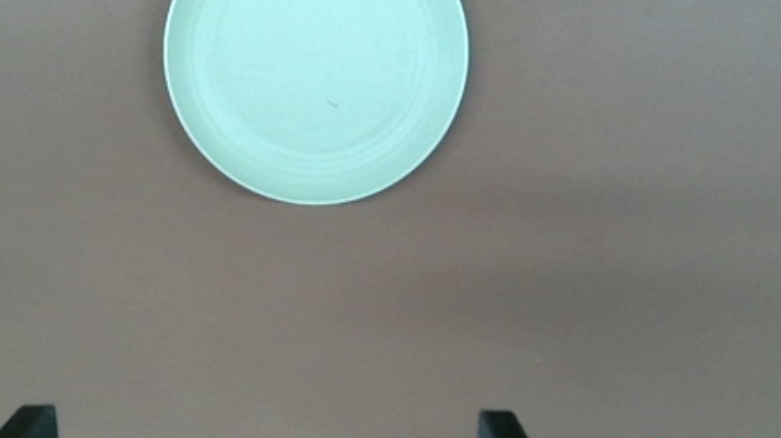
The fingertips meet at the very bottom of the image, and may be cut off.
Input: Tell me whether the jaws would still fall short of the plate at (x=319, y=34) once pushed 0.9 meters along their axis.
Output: no
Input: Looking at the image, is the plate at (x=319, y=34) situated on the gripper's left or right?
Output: right
